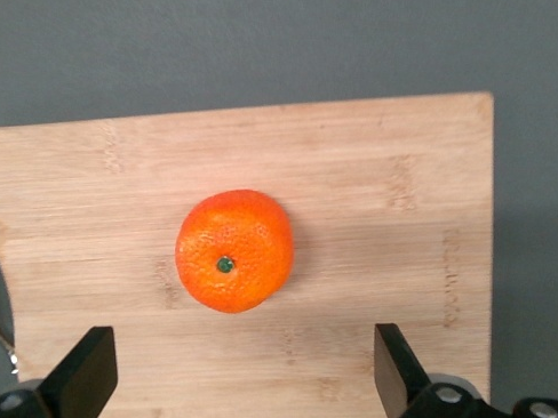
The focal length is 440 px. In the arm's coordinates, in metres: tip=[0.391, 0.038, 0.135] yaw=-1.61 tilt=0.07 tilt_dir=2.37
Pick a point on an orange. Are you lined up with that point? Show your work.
Orange: pixel (234, 249)
Where the gripper would land: (262, 281)
Gap right in the image ≈ -0.014 m
Gap up in the image ≈ 0.018 m
Image right, in the arm's axes = (cos(yaw), sin(yaw)) = (cos(-1.61), sin(-1.61)) = (-0.039, -0.999)
Image up, in the arm's axes = (-sin(yaw), cos(yaw)) = (0.999, -0.039)
Move = gap right × image right + gap up × image up = -0.014 × (-0.039, -0.999) + 0.018 × (0.999, -0.039) = (0.019, 0.013) m
Target = tip + move = (0.391, 0.038) + (0.019, 0.013) = (0.410, 0.051) m
Length of the move = √(0.019² + 0.013²) = 0.023 m
Lined up (within 0.02 m)? 0.023 ≥ 0.02, so no
